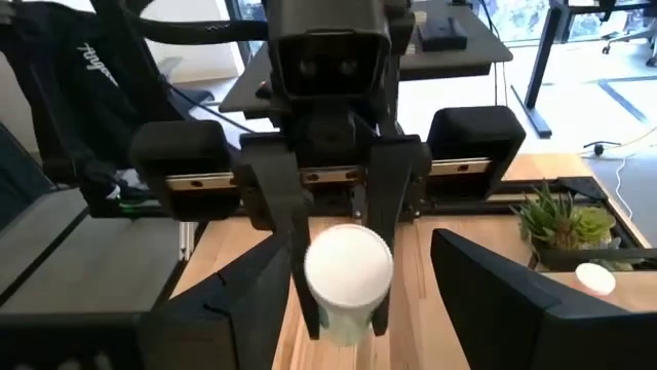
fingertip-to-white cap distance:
1.8 cm
